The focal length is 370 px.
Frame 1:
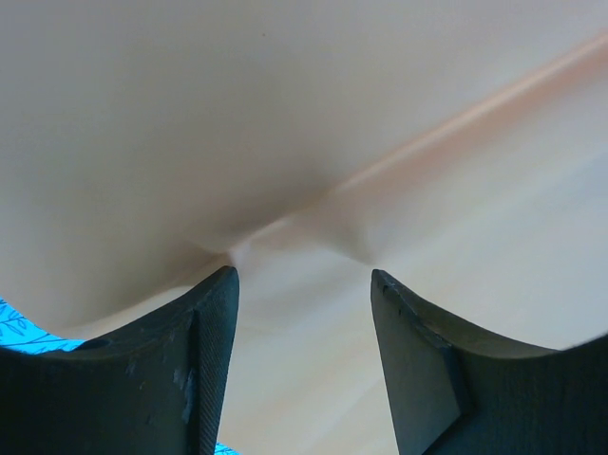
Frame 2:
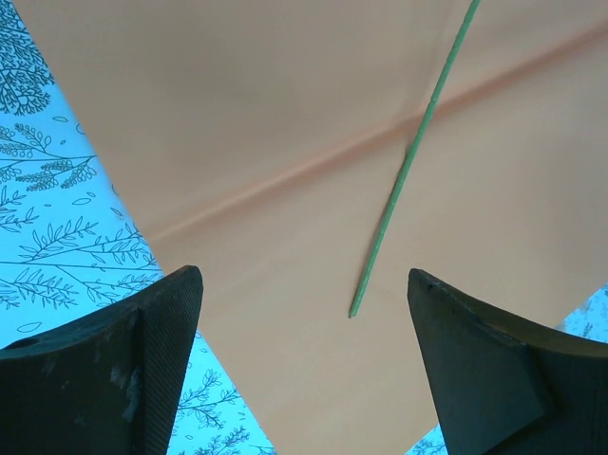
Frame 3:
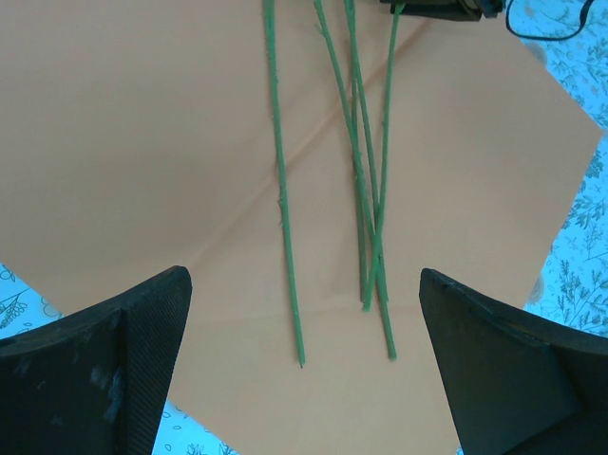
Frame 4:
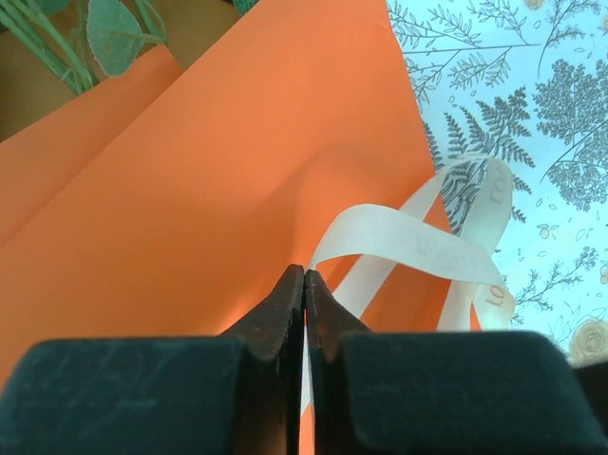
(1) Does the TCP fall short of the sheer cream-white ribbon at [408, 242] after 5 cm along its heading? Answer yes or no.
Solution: No.
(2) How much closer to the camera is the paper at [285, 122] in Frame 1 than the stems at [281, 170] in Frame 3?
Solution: 18.8 cm.
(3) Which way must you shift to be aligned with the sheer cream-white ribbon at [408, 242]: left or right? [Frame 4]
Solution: Right.
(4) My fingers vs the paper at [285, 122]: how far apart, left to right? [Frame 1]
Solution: Left 0.7 cm.
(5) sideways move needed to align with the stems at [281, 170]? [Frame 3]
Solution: Left 1.9 cm.
